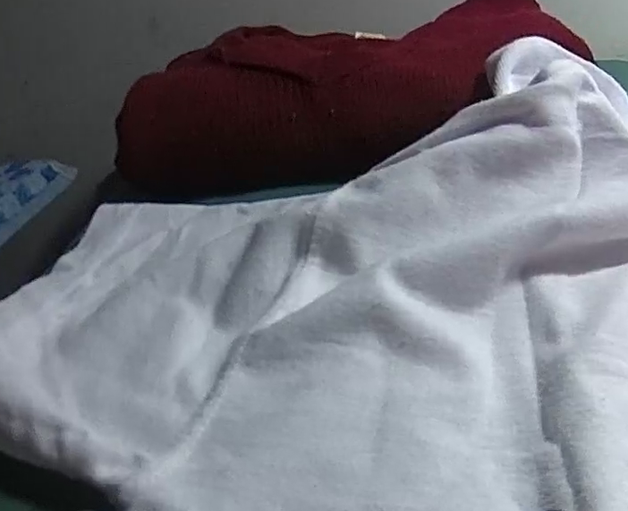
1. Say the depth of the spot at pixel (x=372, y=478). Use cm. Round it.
17 cm, roughly.
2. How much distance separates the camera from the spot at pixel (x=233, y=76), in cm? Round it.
Close to 38 cm.
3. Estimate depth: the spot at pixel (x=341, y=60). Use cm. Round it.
About 37 cm.
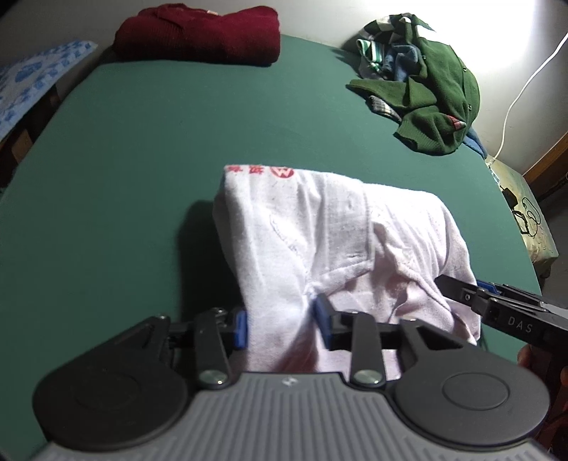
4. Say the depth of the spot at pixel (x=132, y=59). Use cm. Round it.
29 cm, roughly.
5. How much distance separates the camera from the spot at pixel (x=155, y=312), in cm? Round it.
Close to 16 cm.
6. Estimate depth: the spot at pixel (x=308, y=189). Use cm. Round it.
About 17 cm.
